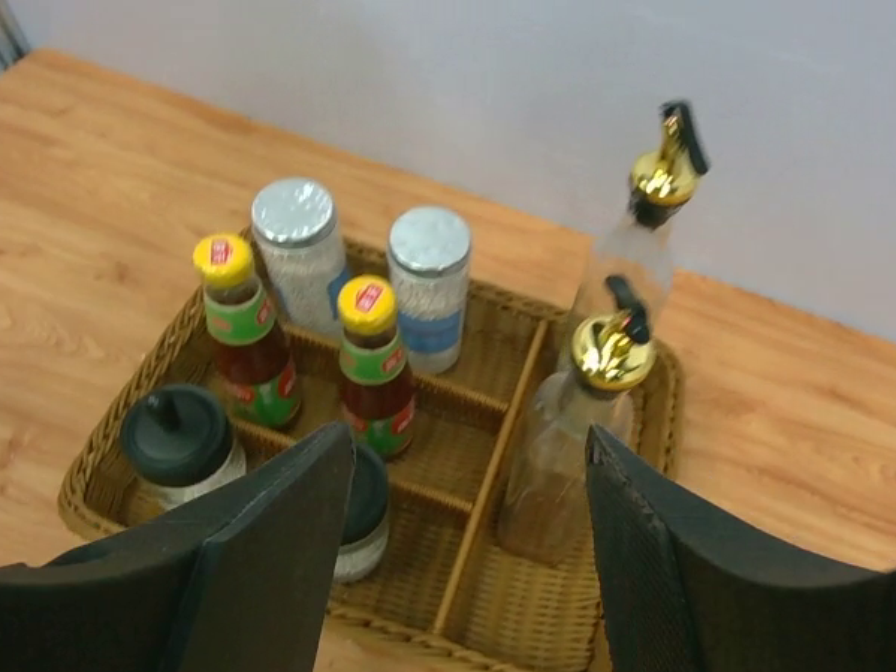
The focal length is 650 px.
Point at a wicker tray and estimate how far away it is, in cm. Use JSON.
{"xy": [491, 614], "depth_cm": 46.0}
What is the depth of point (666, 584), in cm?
7.5
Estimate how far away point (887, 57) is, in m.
0.45
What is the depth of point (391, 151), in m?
0.68
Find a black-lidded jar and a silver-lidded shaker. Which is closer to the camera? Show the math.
Black-lidded jar: pixel (183, 449), depth ≈ 38.4 cm
Silver-lidded shaker: pixel (296, 235), depth ≈ 43.2 cm
Compare the depths: 38.4 < 43.2
Closer: black-lidded jar
